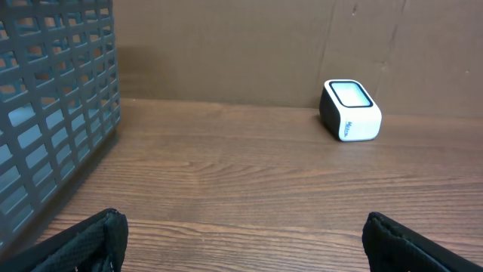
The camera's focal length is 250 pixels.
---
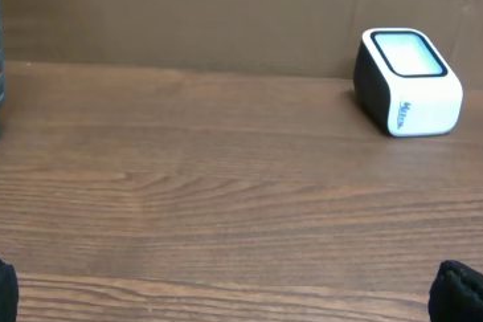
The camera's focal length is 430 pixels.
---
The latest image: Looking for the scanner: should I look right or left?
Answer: right
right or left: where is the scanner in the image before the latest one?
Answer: right
